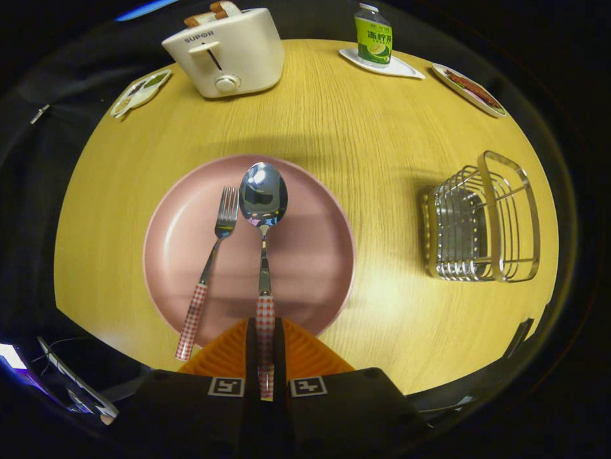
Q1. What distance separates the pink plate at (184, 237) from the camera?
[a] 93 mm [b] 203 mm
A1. b

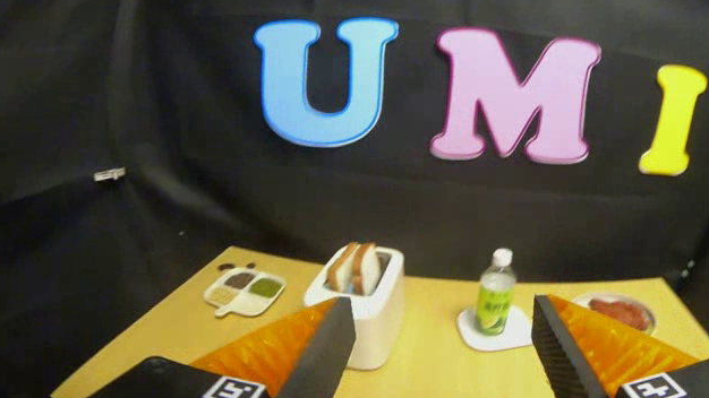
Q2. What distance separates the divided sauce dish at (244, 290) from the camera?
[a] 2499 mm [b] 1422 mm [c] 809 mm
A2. c

